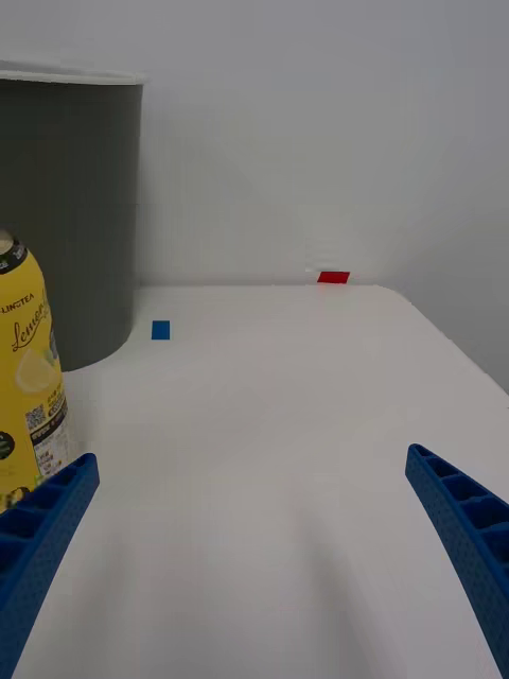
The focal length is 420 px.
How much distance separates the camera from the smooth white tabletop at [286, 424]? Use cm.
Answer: 34.9 centimeters
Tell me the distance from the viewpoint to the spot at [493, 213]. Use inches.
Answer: 22.0 inches
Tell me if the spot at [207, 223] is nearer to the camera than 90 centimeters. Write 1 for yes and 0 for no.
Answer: 1
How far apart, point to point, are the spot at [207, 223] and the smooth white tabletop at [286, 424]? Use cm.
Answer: 27.2 centimeters
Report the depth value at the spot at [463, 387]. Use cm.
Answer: 41.9 centimeters
